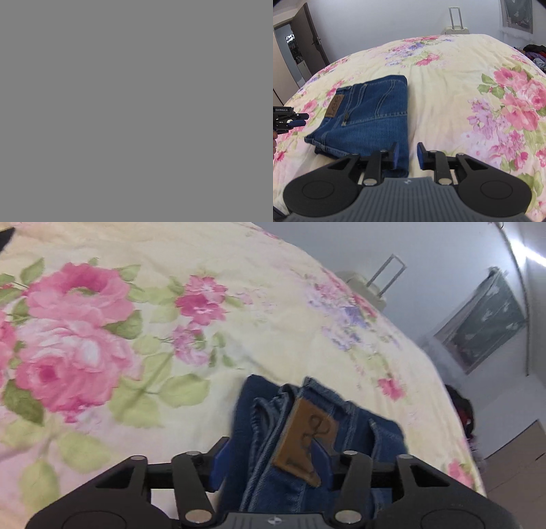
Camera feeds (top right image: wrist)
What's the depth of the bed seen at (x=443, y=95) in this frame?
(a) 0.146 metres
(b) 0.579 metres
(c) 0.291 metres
(c)
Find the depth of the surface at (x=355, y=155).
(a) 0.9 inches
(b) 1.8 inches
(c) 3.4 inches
(c)
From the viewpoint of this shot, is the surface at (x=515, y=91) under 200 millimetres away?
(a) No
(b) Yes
(a)
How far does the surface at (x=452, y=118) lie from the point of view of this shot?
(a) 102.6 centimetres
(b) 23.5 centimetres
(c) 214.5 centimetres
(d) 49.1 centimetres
(b)
